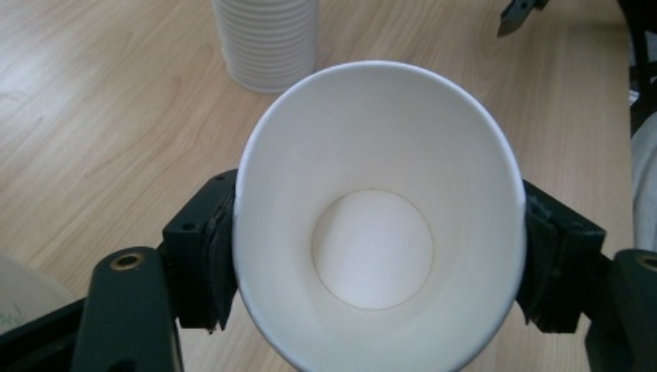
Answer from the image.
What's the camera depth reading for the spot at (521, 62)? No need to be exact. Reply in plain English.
Along the camera's viewing axis, the spot at (521, 62) is 303 millimeters out.
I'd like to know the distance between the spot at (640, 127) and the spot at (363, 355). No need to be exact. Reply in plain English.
As the crow flies, the spot at (640, 127) to the spot at (363, 355) is 333 millimeters.
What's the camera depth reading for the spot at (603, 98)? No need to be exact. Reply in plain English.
The camera depth at the spot at (603, 98) is 292 millimeters.
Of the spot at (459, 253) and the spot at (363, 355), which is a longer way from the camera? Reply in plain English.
Out of the spot at (459, 253) and the spot at (363, 355), the one further from the camera is the spot at (459, 253).
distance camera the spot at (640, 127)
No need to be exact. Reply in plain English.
The spot at (640, 127) lies at roughly 279 millimeters from the camera.
